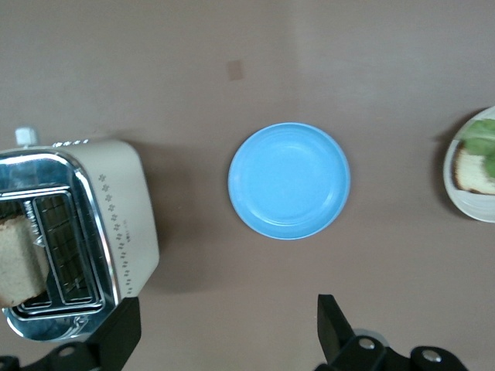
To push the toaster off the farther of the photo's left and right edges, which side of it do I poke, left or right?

Left.

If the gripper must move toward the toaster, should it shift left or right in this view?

Left.

